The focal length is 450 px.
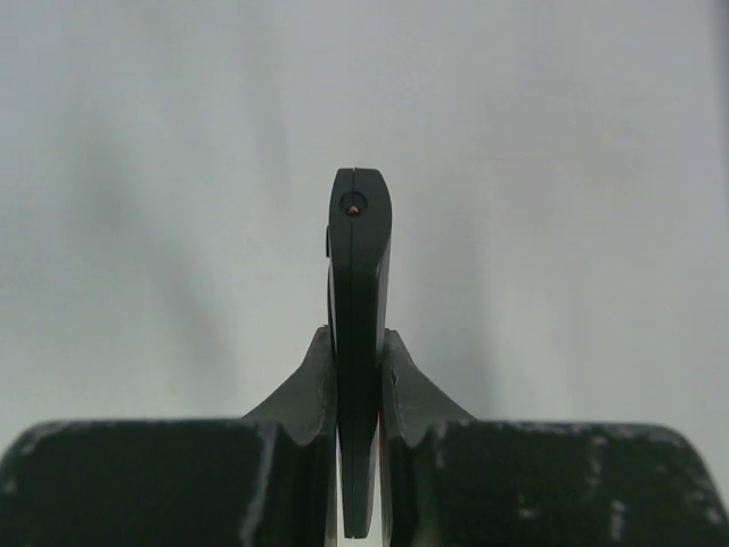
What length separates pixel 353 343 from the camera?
99mm

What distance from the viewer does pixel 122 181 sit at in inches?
10.62

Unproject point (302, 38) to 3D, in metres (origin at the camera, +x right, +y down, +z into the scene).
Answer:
(-0.048, -0.173, 0.321)

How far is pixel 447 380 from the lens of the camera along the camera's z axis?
1.187 feet

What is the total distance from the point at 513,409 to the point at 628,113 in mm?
335

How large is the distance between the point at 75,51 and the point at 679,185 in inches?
22.73

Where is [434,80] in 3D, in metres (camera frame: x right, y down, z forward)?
(0.055, -0.163, 0.368)

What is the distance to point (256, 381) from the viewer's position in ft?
0.979

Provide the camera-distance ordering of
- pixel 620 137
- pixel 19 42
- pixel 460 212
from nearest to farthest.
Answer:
pixel 19 42
pixel 460 212
pixel 620 137

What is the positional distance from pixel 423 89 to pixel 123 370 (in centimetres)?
30.1

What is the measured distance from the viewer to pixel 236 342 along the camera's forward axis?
29.4 cm

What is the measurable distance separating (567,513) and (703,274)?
0.603 m

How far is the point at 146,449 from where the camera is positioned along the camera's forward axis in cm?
3.9

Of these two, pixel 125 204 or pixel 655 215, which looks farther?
pixel 655 215

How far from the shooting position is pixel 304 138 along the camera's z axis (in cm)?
31.9

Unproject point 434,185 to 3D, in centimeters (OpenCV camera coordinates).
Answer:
(5.4, -7.5, 36.4)

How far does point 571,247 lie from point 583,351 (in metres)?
0.101

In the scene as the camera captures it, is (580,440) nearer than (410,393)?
Yes

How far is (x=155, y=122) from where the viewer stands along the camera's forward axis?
0.279 metres

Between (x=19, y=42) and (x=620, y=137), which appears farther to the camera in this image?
(x=620, y=137)

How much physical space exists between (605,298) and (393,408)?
421 mm

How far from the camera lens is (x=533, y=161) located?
41.0 cm

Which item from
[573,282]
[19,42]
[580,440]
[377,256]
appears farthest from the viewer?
[573,282]
